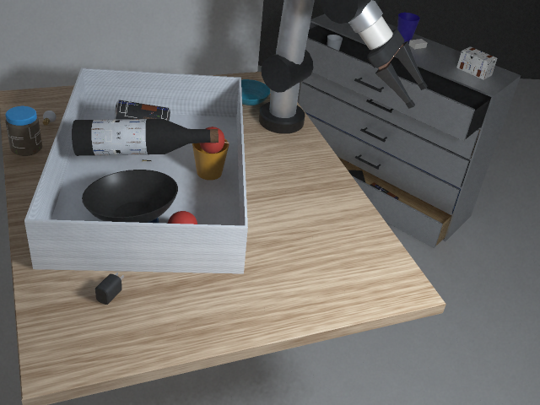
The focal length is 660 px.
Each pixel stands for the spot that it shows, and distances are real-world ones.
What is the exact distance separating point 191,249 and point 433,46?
6.136 feet

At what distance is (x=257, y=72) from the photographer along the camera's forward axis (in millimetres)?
1991

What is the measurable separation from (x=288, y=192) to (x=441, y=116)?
3.769ft

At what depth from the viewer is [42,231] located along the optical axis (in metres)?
1.207

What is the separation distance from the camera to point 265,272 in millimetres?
1309

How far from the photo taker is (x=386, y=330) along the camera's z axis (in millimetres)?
2444

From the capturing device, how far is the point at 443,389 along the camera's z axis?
2.252 meters

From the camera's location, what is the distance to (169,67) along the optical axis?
6.832 ft

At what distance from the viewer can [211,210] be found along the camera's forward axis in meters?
1.445

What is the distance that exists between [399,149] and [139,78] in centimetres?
144.6

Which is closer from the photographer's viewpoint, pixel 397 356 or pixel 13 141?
pixel 13 141

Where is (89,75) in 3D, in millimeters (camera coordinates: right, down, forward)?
(-453, -320, 1670)

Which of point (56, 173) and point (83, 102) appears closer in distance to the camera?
point (56, 173)

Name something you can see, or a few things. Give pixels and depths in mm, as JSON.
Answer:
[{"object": "jar", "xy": [24, 131], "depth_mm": 1502}, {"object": "bowl", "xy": [254, 92], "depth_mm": 1874}, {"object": "charger", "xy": [109, 288], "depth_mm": 1191}]

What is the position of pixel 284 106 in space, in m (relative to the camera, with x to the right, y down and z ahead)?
(0.038, -0.248, 1.702)

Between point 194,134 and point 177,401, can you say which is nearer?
point 194,134

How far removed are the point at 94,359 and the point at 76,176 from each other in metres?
0.522

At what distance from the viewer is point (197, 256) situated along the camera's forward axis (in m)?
1.266
